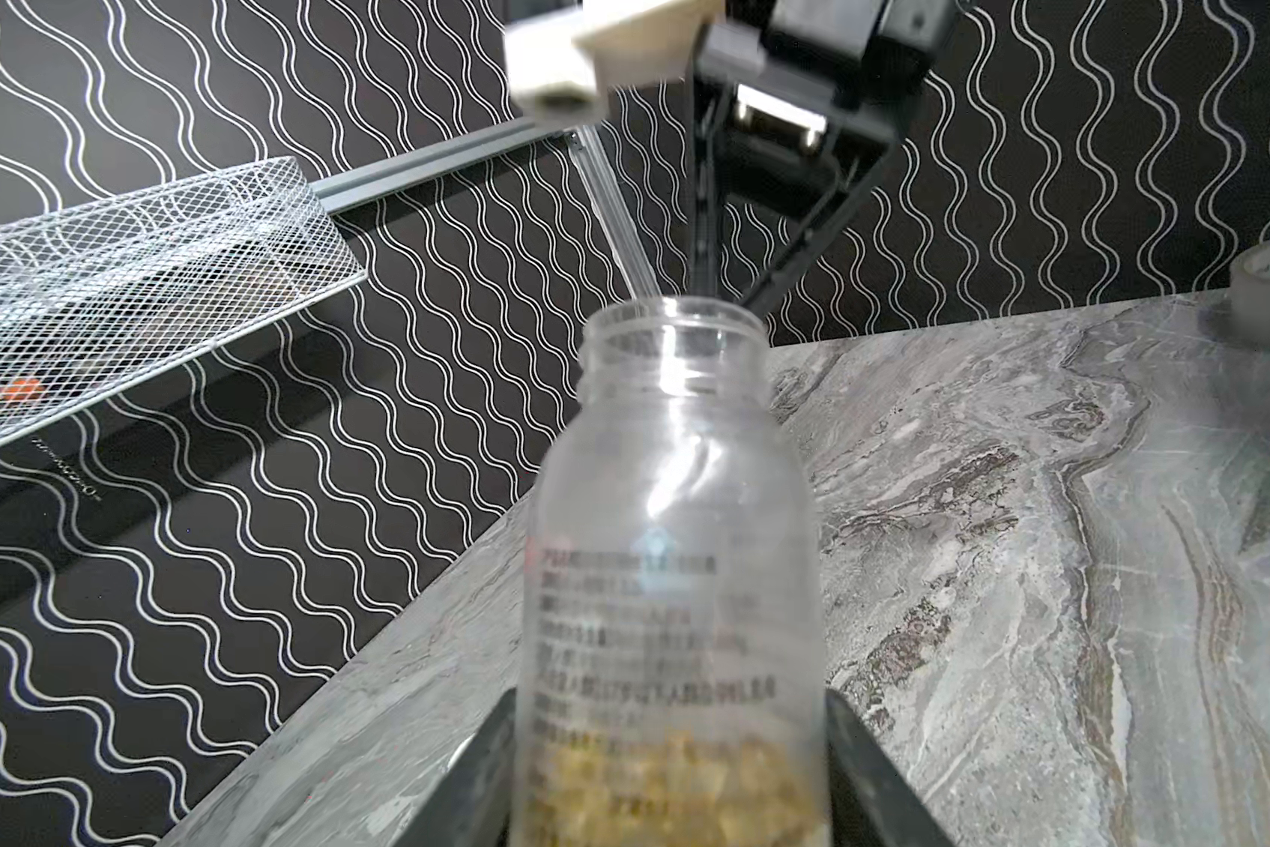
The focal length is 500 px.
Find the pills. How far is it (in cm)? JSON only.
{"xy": [673, 785], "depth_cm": 6.2}
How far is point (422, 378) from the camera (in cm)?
63.7
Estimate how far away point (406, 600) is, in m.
0.609
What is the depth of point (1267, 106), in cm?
40.5
